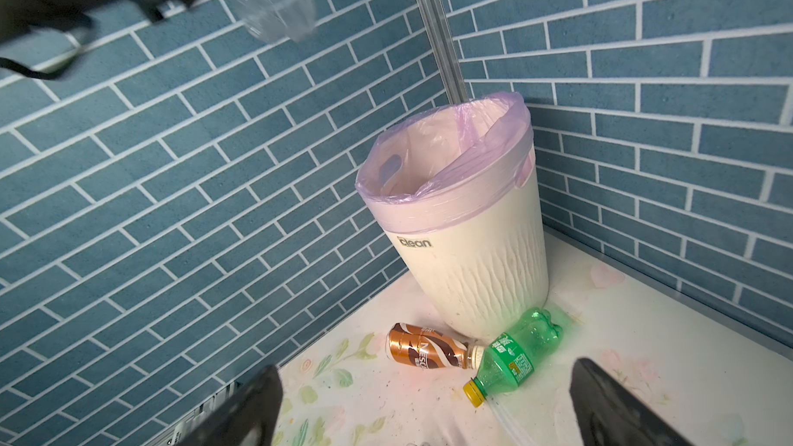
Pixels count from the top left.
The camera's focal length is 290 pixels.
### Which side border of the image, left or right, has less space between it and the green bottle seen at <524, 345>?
right

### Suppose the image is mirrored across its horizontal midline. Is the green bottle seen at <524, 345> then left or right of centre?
right

